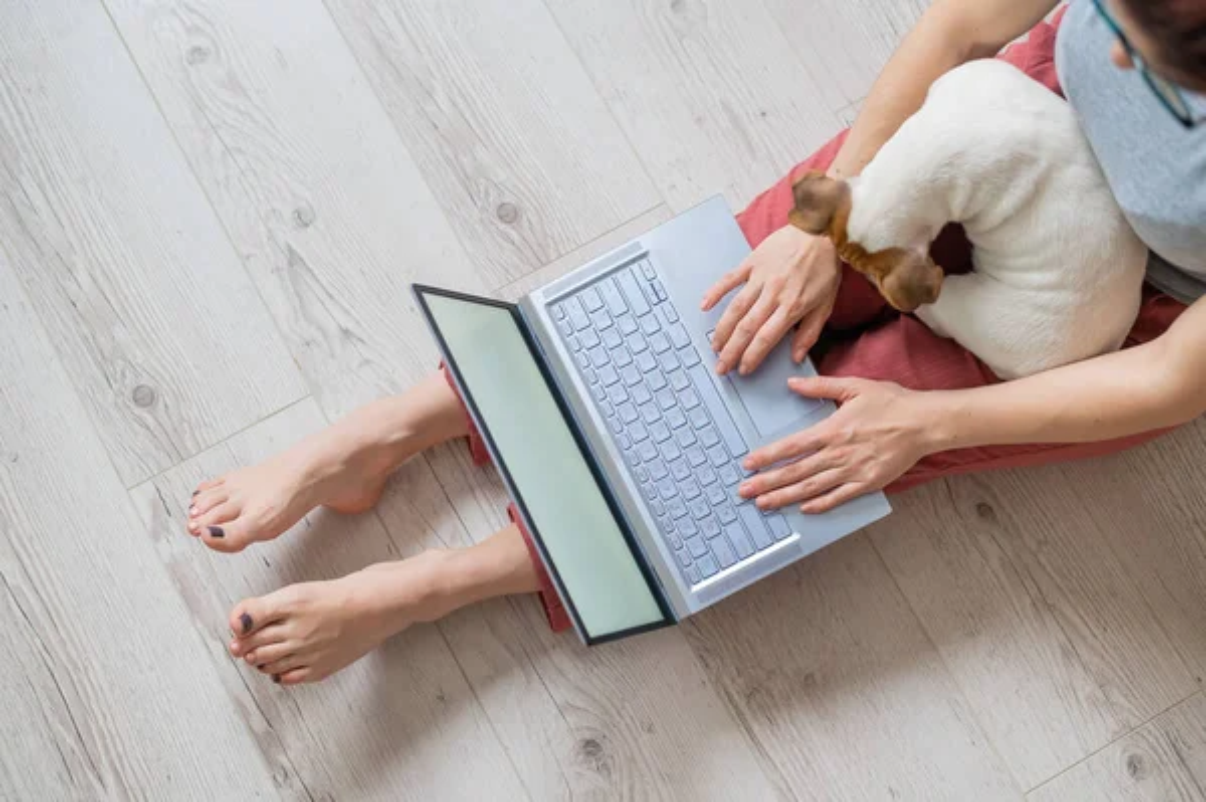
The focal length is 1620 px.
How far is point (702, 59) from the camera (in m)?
1.716
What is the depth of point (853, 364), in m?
1.520
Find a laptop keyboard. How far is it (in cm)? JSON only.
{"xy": [664, 421], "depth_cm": 149.7}
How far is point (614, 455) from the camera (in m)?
1.499
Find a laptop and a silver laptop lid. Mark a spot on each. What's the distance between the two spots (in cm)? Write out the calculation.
Laptop: at (636, 427), depth ~ 150.1 cm
Silver laptop lid: at (543, 467), depth ~ 145.1 cm
Offset across the image ~ 9.1 cm
Depth offset = 150.1 - 145.1 = 5.0 cm
Distance = sqrt(offset across the image**2 + depth offset**2) = sqrt(9.1**2 + 5.0**2) = 10.4 cm
